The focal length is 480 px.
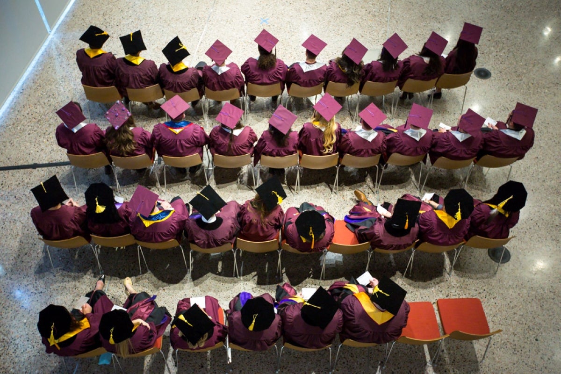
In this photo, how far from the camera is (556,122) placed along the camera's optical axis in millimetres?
6633

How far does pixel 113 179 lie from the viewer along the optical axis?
19.7 feet

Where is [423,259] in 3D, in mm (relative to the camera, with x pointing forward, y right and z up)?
(5359, 1594, -811)

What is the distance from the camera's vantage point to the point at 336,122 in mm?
5789

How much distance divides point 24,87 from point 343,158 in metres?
4.88

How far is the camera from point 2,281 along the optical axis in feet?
16.9

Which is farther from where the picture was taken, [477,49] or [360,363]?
[477,49]

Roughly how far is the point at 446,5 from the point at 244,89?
4.13m

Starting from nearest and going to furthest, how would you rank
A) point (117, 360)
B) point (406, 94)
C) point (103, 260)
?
point (117, 360) → point (103, 260) → point (406, 94)

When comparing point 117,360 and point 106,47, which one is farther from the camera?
point 106,47

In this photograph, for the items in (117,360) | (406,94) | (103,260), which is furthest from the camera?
(406,94)

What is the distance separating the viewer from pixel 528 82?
715 cm

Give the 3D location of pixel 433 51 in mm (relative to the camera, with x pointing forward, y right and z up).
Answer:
(6199, 1970, 1747)

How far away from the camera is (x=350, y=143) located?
544cm

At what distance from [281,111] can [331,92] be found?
1.34 meters

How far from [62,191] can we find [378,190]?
355 cm

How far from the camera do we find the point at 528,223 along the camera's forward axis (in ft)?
18.5

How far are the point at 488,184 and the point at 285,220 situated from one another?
2822 mm

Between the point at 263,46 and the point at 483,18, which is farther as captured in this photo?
the point at 483,18

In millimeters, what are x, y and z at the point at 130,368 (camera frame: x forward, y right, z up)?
(4586, -1435, -1730)

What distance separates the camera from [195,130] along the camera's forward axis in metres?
5.50

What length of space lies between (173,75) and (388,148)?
2.84m

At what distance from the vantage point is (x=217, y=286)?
201 inches
